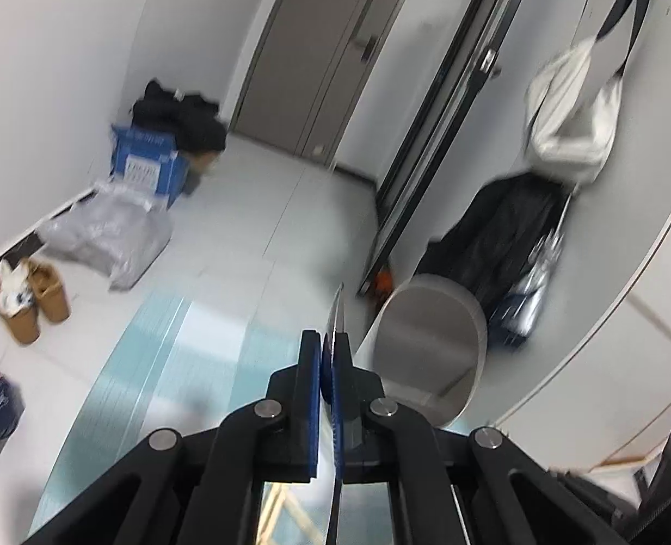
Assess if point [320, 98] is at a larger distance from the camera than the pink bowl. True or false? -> Not found.
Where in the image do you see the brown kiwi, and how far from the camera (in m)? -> Not in the image.
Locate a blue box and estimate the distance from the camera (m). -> [148, 162], 1.09 m
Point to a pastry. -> Pastry not found.
